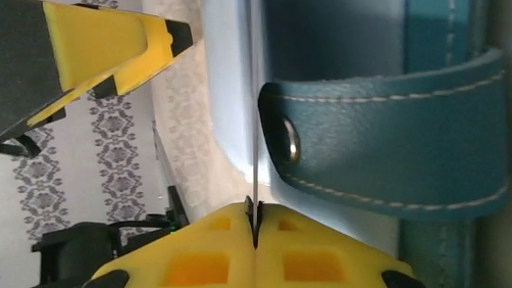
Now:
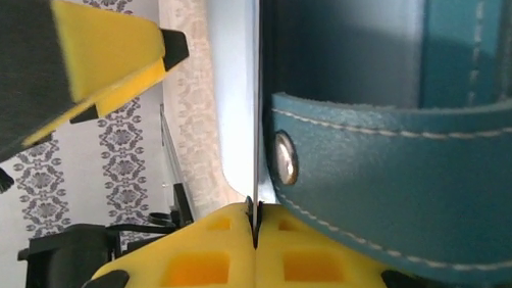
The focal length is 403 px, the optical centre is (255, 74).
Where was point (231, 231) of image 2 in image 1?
on the gripper
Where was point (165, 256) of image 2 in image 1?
on the gripper
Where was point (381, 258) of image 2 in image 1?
on the gripper
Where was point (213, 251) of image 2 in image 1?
on the gripper
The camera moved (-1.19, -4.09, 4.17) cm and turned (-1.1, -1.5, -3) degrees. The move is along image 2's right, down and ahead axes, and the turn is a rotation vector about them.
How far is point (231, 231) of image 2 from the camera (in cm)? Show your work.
In image 1: it moves with the camera, so can't triangulate
Depth ≈ 7.7 cm
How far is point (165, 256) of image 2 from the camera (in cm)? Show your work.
In image 1: it moves with the camera, so can't triangulate
Depth ≈ 6.8 cm
